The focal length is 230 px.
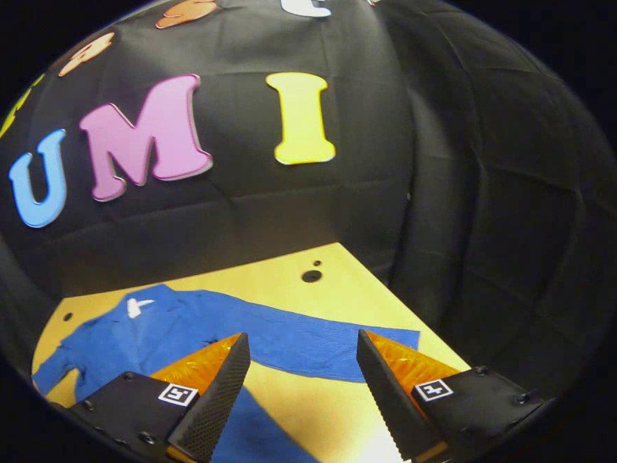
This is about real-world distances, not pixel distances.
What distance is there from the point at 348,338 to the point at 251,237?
411mm

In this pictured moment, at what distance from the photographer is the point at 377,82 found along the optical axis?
0.537 m

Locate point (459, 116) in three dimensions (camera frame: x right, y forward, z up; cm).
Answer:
(50.0, 51.1, 43.7)

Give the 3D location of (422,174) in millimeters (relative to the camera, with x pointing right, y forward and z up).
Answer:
(394, 676, 227)

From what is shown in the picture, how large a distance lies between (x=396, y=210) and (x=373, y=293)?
16.13 inches

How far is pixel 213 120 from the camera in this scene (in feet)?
1.437

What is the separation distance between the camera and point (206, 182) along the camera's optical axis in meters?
0.505

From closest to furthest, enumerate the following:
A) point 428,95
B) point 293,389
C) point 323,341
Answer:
point 293,389 → point 323,341 → point 428,95

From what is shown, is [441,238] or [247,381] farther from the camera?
[441,238]

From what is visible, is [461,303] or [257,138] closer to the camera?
[257,138]

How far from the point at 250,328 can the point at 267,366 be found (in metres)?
0.107

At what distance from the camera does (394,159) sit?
0.662 metres

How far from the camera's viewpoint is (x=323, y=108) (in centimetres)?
52.1

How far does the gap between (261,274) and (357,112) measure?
60.3 cm

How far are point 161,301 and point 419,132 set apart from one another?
983 mm

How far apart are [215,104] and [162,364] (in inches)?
25.37

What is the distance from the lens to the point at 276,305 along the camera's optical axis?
1.528 ft

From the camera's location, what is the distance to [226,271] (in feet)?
2.047

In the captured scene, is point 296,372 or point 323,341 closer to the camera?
point 296,372

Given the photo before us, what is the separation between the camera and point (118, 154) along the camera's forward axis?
0.380 meters

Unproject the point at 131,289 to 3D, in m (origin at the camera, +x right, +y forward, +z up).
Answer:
(-0.591, 0.548, -0.213)

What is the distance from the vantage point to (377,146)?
62.3cm

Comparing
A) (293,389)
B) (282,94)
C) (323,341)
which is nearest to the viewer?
(293,389)
